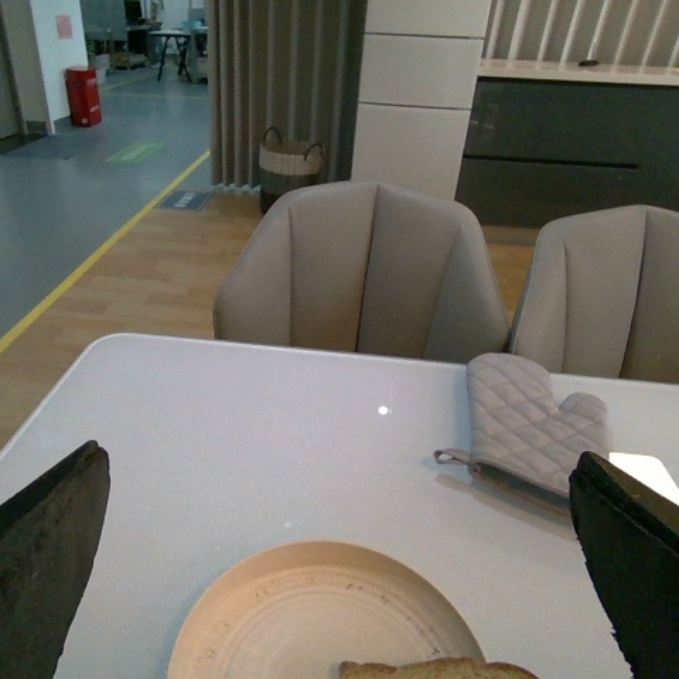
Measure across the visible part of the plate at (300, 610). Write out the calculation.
Actual span ≈ 19.5 cm
Edges: (193, 609), (454, 609)
Span in the image = 454 − 193 = 261 px
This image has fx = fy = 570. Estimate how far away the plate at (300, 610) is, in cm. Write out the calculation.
Depth = focal length × actual span ÷ span in the image = 570 × 19.5 ÷ 261 = 42.6 cm
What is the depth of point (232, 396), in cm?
72.1
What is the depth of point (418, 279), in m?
0.859
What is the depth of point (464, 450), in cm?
62.8
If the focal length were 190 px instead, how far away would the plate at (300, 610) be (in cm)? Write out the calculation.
Depth = focal length × actual span ÷ span in the image = 190 × 19.5 ÷ 261 = 14.2 cm
